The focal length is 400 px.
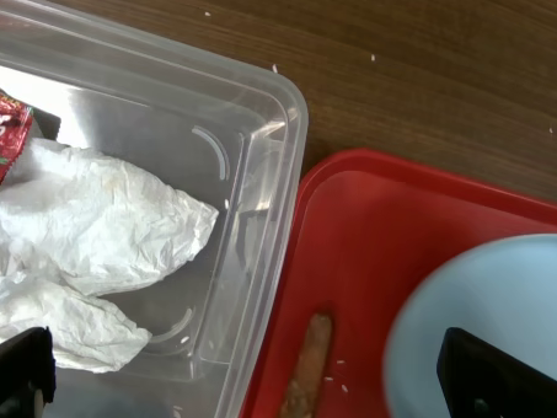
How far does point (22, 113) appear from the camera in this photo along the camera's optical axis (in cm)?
21.8

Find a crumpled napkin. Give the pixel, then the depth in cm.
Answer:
(65, 231), 21.9 cm

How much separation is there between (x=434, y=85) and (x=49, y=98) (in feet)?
0.87

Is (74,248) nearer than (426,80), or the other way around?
(74,248)

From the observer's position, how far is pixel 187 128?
0.846 feet

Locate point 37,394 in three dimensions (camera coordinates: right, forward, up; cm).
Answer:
(-5.4, 8.4, -4.1)

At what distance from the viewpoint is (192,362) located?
0.881 feet

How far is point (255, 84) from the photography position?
6.54 inches

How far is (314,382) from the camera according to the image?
0.906 ft

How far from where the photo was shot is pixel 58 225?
217 mm

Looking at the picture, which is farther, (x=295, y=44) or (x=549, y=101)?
(x=549, y=101)

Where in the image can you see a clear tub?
(273,121)

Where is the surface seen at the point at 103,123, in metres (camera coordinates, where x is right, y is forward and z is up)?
(-0.111, 0.246, 0.054)

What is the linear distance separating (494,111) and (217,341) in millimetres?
267

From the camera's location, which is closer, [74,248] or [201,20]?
[74,248]

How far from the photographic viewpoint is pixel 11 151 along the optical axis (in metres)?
0.22

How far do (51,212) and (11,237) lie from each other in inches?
0.98

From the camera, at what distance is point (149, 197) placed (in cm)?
23.1

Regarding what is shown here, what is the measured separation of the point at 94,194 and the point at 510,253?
28.0 centimetres
